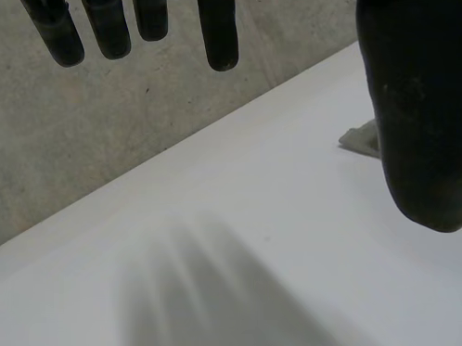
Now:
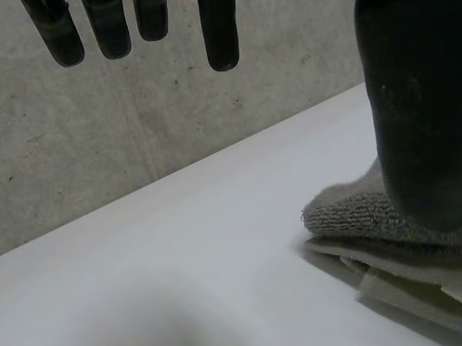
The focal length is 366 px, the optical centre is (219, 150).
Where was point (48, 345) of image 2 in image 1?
[233, 211]
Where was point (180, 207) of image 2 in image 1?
[315, 102]
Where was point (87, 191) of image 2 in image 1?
[213, 100]
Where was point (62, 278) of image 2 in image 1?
[218, 168]
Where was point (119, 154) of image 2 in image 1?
[239, 62]
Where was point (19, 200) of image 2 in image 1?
[157, 110]
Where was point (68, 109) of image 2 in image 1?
[189, 20]
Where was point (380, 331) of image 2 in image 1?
out of view
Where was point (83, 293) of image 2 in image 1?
[247, 174]
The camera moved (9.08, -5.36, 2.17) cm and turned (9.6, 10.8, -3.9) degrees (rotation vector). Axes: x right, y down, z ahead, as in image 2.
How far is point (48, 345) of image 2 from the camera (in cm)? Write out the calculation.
Same point in image 1: (233, 211)
Lens distortion: small
Without the rotation = (233, 211) rotated by (-9.6, -10.8, 3.9) degrees = (156, 276)
Disparity in x = 156 - 48 = 108 px
Pixels from centre = 156 - 219 = -63 px
Depth = (focal length * move right - pixels from centre * move ahead) / disparity = (366 * 9.08 - (-63) * 2.17) / 108 = (3323.28 - (-136.71)) / 108 = 3459.99 / 108 = 32.0 cm
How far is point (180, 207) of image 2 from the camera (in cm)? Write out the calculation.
Same point in image 1: (315, 102)
Lens distortion: small
Without the rotation = (315, 102) rotated by (-9.6, -10.8, 3.9) degrees = (244, 168)
Disparity in x = 244 - 180 = 64 px
Pixels from centre = 244 - 219 = 25 px
Depth = (focal length * move right - pixels from centre * move ahead) / disparity = (366 * 9.08 - 25 * 2.17) / 64 = (3323.28 - 54.25) / 64 = 3269.03 / 64 = 51.1 cm
